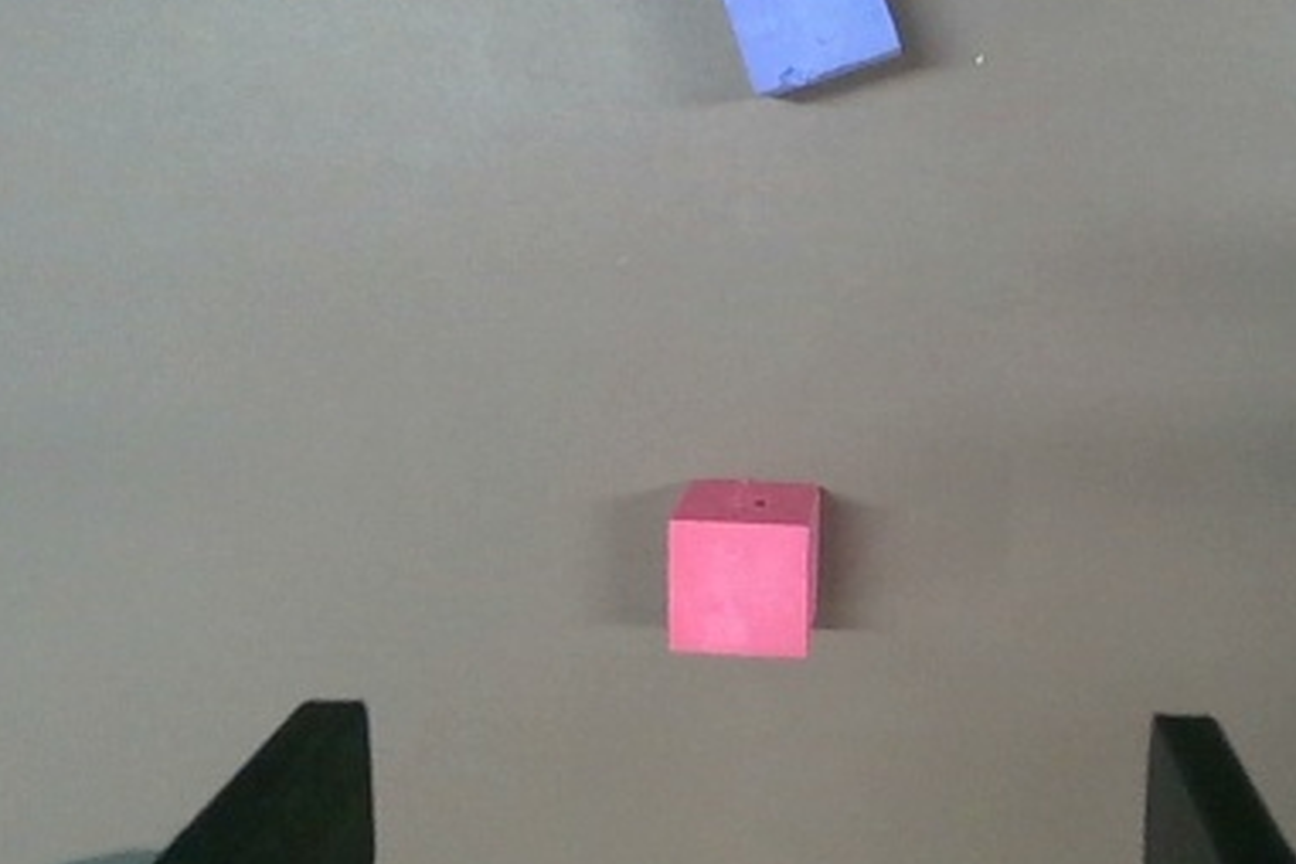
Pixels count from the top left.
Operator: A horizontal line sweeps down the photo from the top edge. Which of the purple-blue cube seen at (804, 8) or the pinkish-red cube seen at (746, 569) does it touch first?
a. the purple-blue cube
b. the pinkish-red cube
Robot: a
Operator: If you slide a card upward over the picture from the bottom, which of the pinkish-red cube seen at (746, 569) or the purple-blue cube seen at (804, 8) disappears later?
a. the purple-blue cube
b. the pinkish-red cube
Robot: a
